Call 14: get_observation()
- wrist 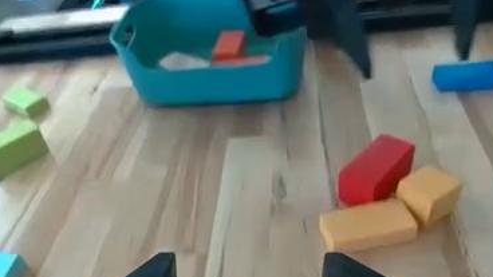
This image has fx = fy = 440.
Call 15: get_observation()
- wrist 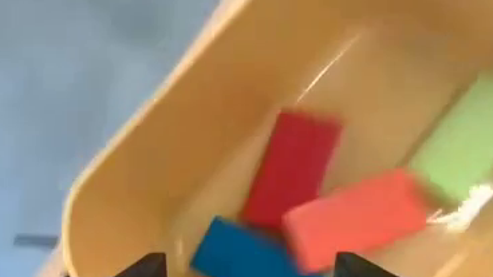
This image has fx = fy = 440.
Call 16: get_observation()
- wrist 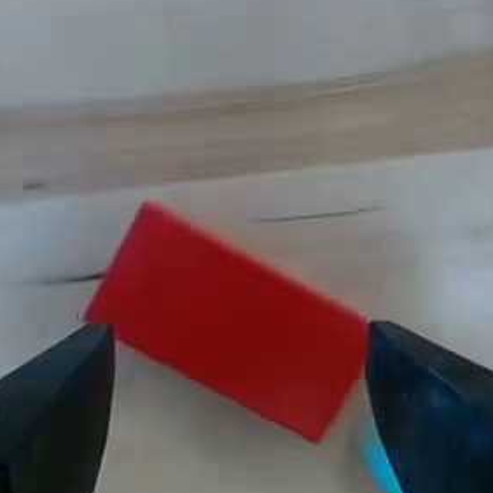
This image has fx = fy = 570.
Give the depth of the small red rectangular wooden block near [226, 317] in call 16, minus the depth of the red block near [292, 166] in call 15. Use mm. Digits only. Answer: -81
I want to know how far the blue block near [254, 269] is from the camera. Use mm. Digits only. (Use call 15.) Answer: 201
